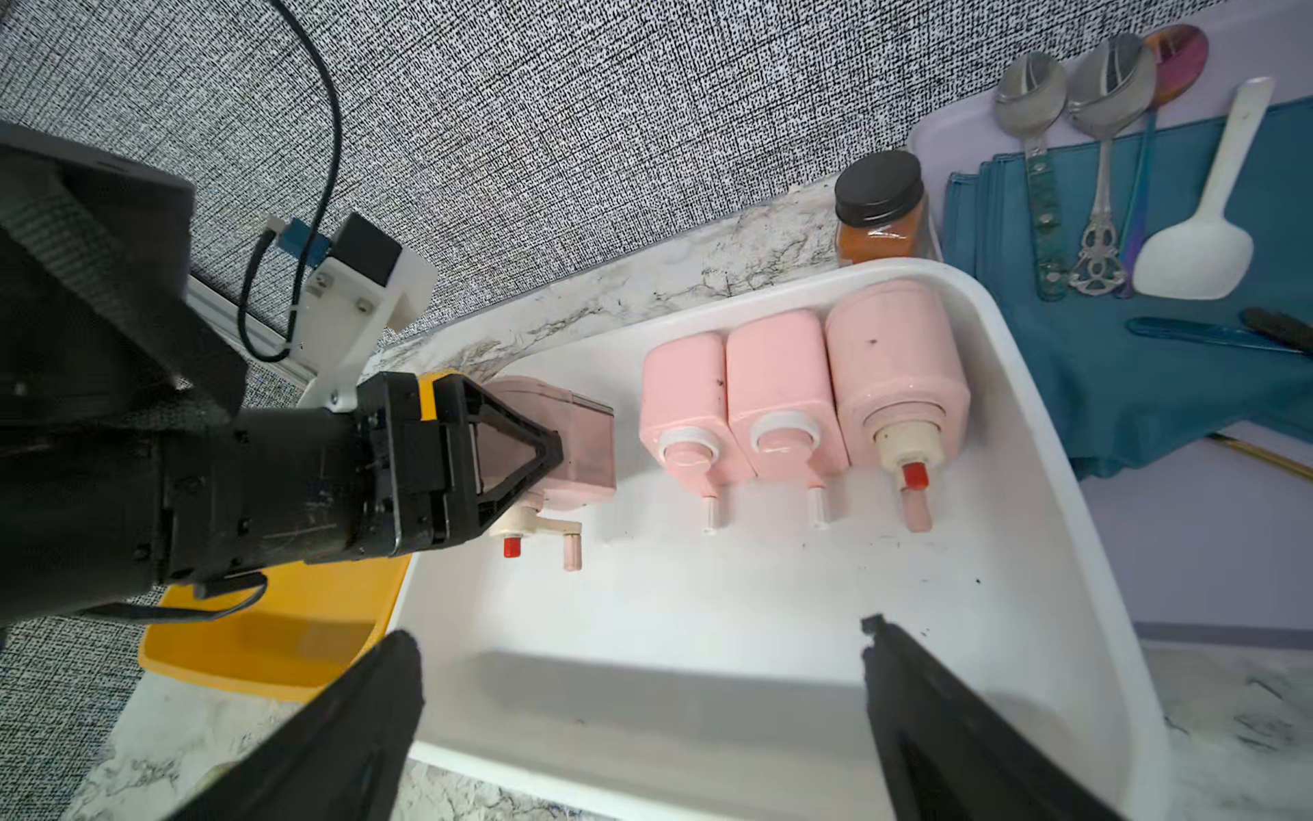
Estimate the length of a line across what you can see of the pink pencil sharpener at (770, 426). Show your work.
Physical size ≈ 5.3 cm
Endpoints: (734, 434), (835, 414)
Apparent size = √((835 - 734)² + (434 - 414)²) = 103 px
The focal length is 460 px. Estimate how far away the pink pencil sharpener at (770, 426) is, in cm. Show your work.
Depth = focal length × physical size / apparent size = 460 × 5.3 / 103 = 23.7 cm
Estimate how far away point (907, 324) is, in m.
0.215
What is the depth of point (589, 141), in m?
0.482
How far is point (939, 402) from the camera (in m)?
0.207
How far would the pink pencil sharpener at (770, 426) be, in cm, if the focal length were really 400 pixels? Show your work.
Depth = focal length × physical size / apparent size = 400 × 5.3 / 103 = 20.6 cm
